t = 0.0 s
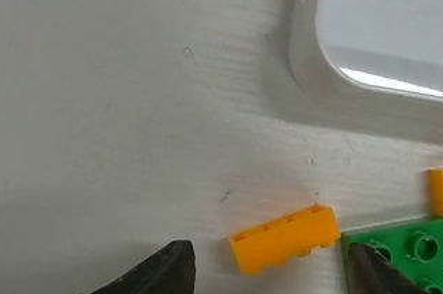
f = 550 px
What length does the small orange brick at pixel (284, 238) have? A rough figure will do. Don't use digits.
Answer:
three centimetres
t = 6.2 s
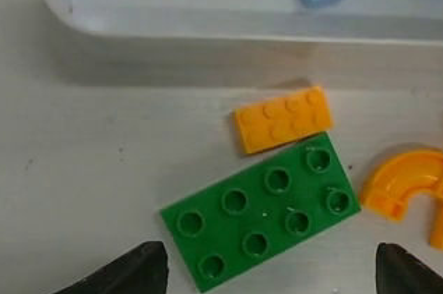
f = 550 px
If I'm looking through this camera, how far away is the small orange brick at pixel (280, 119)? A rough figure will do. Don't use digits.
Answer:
nineteen centimetres
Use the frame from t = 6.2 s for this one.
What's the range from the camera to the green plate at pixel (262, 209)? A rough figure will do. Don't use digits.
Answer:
eighteen centimetres
